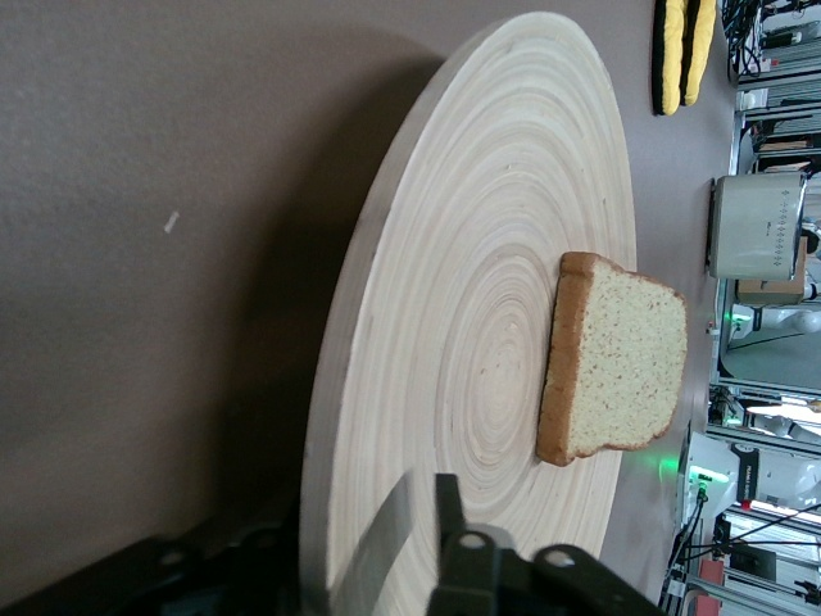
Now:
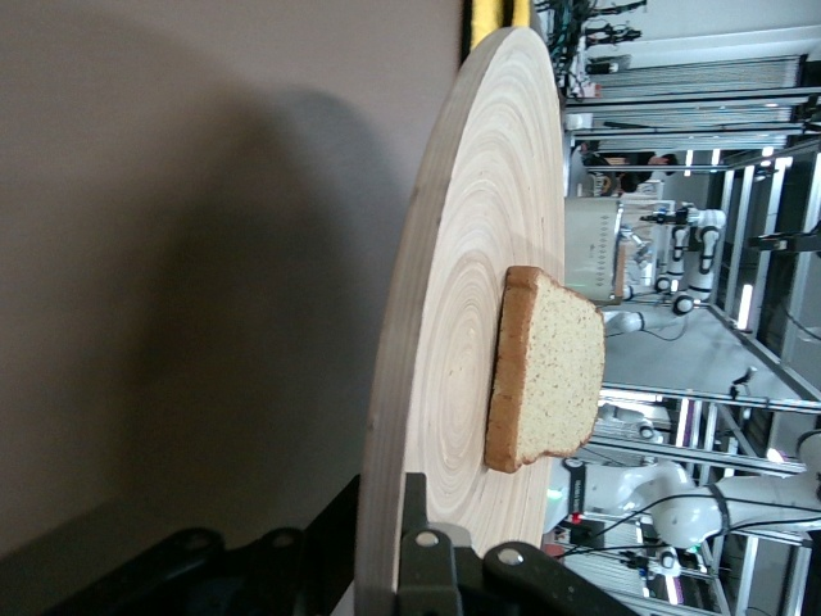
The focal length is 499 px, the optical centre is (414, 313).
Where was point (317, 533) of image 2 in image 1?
on the gripper
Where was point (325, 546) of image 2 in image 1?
on the gripper
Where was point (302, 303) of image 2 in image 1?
hidden
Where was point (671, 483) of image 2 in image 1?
out of view
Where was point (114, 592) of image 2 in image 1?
on the gripper
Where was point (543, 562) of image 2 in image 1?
on the gripper
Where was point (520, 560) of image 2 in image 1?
on the gripper
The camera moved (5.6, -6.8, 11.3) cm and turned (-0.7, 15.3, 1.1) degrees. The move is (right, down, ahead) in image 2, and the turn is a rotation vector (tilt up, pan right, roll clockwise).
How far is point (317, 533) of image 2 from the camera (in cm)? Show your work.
Match in image 1: it moves with the camera, so can't triangulate
Estimated depth ≈ 12.1 cm
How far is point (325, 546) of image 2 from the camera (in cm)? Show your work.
Match in image 1: it moves with the camera, so can't triangulate
Estimated depth ≈ 11.7 cm
